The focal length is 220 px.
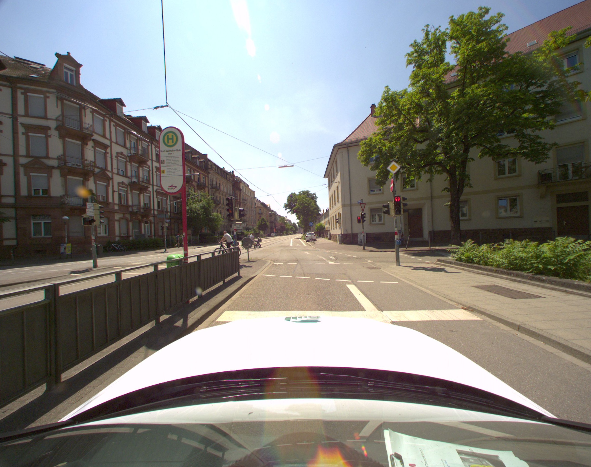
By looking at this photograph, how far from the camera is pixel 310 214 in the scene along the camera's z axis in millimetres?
51347

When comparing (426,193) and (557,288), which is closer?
(557,288)

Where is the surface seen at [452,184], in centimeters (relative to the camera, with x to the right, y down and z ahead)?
(1086, -333, 1575)

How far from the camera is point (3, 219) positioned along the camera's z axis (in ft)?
55.9

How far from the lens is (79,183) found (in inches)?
873

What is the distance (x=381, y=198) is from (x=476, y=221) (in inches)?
304

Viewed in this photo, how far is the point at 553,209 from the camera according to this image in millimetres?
15311

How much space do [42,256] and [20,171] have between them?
7.72 metres

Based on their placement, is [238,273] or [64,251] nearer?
[238,273]

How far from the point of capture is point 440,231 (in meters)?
19.4

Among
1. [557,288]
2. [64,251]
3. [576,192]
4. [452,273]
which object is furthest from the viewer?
[64,251]

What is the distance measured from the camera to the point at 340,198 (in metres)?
23.6

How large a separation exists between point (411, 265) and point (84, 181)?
99.3ft

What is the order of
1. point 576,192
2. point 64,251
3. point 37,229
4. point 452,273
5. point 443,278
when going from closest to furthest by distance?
point 443,278 → point 452,273 → point 576,192 → point 64,251 → point 37,229

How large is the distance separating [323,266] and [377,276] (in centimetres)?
287

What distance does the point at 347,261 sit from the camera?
37.9 feet

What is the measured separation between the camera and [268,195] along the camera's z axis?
24.4 m

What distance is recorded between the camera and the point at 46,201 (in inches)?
805

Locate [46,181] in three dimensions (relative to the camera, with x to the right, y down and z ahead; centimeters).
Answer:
(-2358, -470, 2060)

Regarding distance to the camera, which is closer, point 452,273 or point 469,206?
point 452,273

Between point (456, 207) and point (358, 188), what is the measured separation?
9.04 meters

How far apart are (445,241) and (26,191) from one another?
123 ft

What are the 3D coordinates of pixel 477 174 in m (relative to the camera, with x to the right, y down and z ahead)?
(14.40, -4.62, 17.91)
